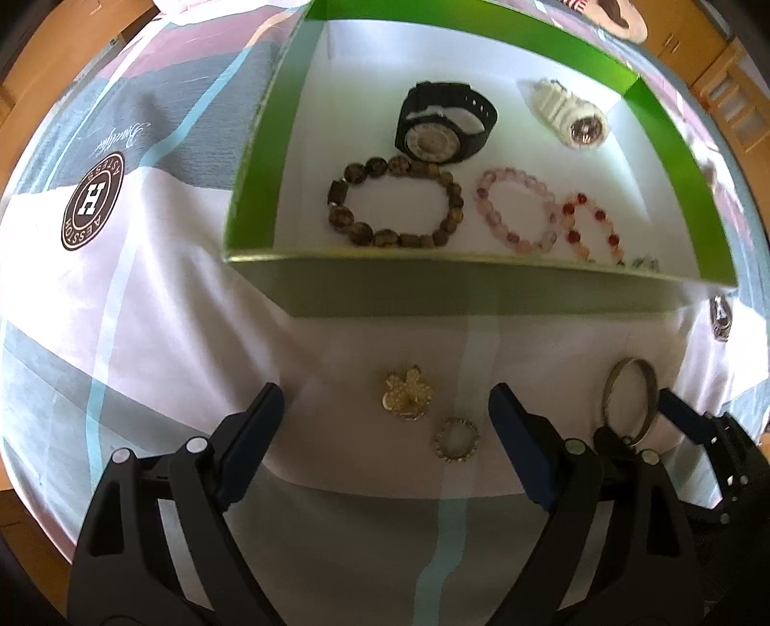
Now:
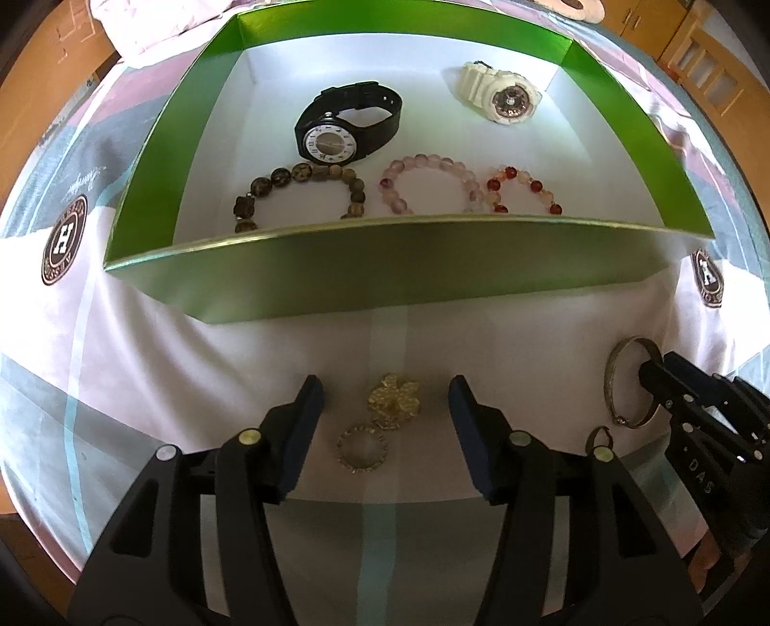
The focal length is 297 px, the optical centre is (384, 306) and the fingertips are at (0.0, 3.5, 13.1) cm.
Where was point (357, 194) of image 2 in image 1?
[455, 199]
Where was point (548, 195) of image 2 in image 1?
[609, 225]
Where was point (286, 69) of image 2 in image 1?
[363, 48]
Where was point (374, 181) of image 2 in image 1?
[468, 188]
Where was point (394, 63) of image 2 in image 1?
[470, 63]
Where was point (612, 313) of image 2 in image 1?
[644, 338]
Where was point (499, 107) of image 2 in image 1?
[574, 132]
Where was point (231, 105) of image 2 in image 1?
[315, 79]
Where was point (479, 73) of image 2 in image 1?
[562, 97]
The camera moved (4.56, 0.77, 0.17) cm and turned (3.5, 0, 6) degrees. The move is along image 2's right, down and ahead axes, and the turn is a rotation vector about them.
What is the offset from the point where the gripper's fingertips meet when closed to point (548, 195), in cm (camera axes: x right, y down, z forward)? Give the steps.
Match in image 1: (609, 225)
Lens distortion: too large to triangulate
Depth ≈ 15.9 cm
Right of the camera ≈ 10.4 cm
Down from the camera ≈ -7.1 cm
From the fingertips = (right, down, depth) - fingertips = (10.4, -7.1, 15.9) - (0.0, 3.5, 13.1) = (10.4, -10.6, 2.8) cm
Between the fingers? no
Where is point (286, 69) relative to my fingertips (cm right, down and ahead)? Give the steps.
Match in image 1: (363, 48)
Lens distortion: too large to triangulate
Depth ≈ 17.1 cm
Right of the camera ≈ -7.9 cm
Down from the camera ≈ -19.1 cm
From the fingertips = (right, down, depth) - fingertips = (-7.9, -19.1, 17.1) - (0.0, 3.5, 13.1) = (-7.9, -22.6, 4.0) cm
Between the fingers? no
